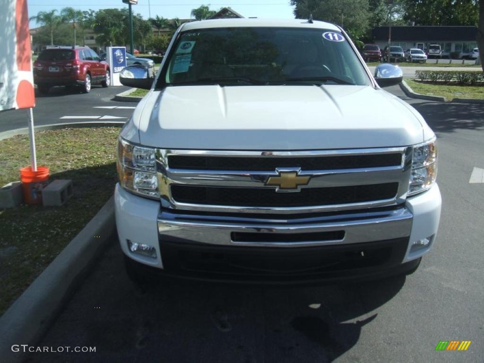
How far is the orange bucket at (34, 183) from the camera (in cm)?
512.5
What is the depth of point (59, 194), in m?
5.07
